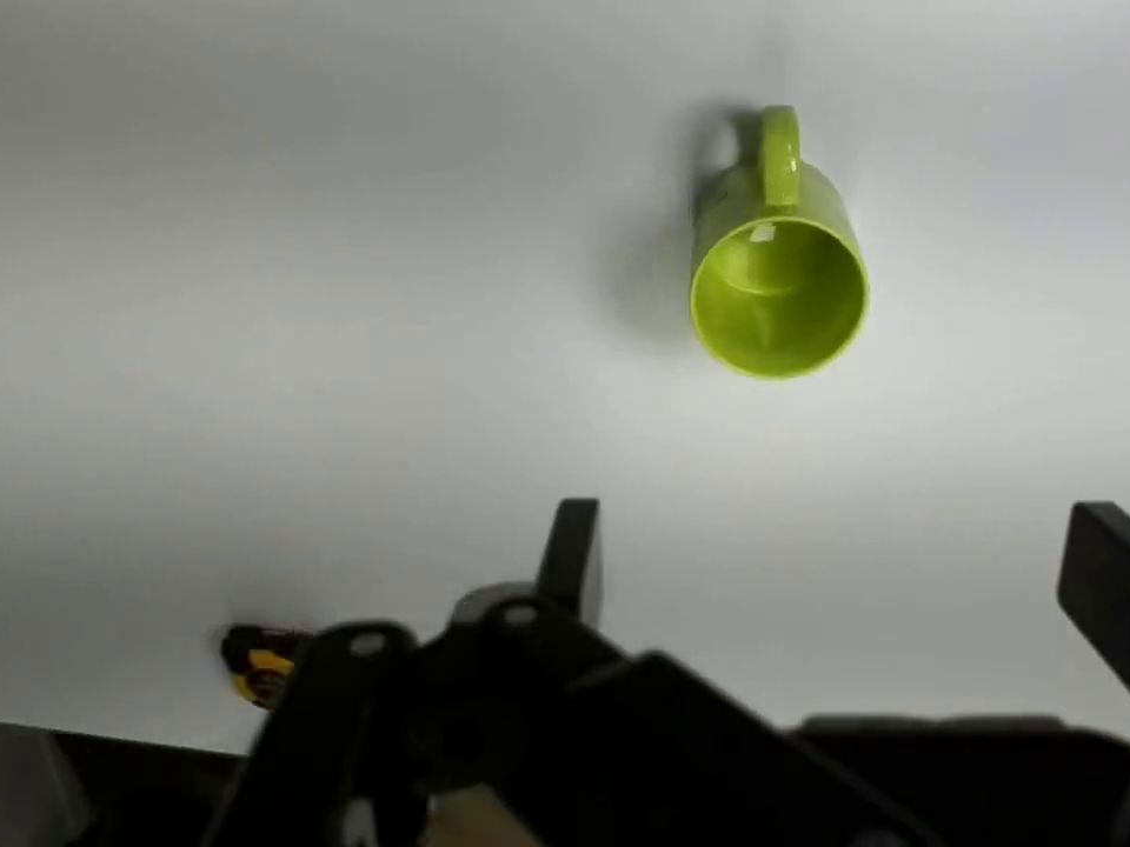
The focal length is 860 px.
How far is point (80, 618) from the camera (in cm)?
69.5
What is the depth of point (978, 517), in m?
0.606
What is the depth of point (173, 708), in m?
0.760
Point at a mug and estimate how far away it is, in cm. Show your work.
Position in the image: (776, 301)
Opposite edges: (742, 113), (794, 376)
Apparent span = √((794 - 742)² + (376 - 113)²) = 268 px
Actual span ≈ 14.3 cm
Distance from the camera = focal length · actual span / apparent span = 860 · 14.3 / 268 = 45.9 cm
